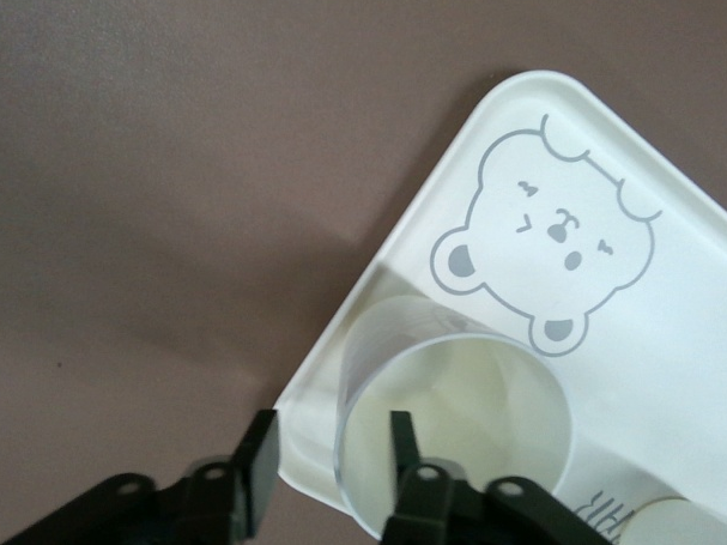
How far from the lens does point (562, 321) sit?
225 mm

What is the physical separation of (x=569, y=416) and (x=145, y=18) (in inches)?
8.25

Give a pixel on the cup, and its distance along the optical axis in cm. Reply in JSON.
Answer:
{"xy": [455, 428], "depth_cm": 19.5}

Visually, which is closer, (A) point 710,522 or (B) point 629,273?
(B) point 629,273

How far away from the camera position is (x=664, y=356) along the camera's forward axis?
239 millimetres

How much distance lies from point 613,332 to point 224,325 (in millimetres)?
189

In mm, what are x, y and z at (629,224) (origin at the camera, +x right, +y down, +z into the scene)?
(126, -23, 219)

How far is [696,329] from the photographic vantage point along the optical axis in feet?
0.781

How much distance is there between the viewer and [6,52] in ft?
0.575

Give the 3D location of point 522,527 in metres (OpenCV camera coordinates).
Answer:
(0.033, 0.053, 0.095)

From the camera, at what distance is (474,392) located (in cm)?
20.1

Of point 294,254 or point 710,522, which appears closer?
point 294,254

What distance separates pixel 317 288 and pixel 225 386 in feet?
0.207

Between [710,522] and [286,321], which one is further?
[710,522]

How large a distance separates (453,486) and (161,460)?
0.524ft

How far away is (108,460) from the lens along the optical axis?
21.4cm

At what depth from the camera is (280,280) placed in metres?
0.207

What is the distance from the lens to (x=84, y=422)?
209 mm
